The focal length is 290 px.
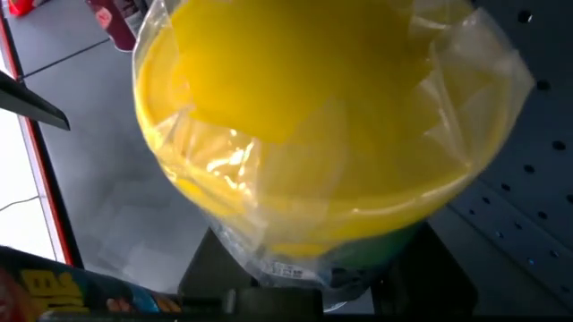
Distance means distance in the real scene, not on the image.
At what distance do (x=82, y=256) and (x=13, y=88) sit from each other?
13.9 centimetres

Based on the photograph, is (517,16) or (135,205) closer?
(517,16)

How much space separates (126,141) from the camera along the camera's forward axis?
1.021 ft

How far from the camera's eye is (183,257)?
0.789 feet

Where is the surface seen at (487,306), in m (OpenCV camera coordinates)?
(0.143, 0.102, 0.207)

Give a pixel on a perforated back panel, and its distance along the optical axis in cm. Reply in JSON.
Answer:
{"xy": [537, 197], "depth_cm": 17.6}

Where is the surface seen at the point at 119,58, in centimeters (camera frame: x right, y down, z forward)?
(-22.2, -13.9, 38.9)

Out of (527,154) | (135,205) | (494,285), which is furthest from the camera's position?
(135,205)

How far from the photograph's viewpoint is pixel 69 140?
31.6cm

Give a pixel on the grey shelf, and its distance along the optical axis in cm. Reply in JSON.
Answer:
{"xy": [106, 134], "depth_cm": 31.8}

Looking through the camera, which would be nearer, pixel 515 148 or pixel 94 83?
pixel 515 148

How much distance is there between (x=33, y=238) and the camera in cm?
26.7

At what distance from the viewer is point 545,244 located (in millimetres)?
190

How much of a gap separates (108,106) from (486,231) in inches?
15.68

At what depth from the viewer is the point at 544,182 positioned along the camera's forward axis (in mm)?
168

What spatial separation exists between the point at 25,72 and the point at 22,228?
23.7 cm

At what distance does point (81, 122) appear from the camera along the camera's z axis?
33.0 centimetres

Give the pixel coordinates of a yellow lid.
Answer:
[304, 116]

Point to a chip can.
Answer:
(359, 255)

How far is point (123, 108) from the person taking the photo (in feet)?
1.111

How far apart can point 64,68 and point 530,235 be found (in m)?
0.526
